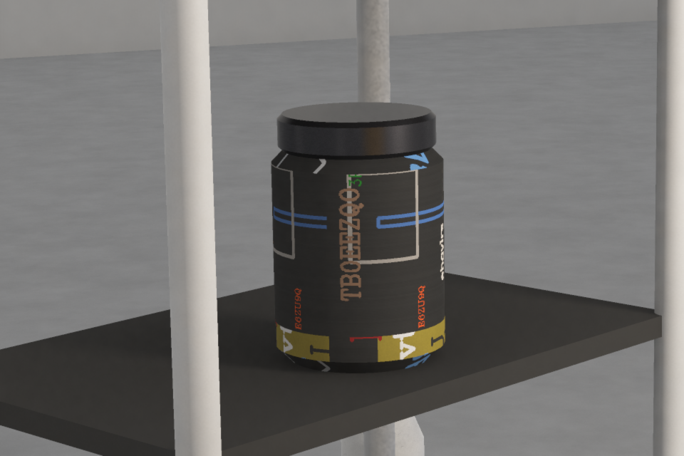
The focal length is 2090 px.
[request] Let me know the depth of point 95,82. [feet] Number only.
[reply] 11.0
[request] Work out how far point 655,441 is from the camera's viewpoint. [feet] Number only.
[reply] 3.1
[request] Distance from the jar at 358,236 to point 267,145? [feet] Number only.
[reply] 6.0
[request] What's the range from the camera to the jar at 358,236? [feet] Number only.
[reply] 2.7
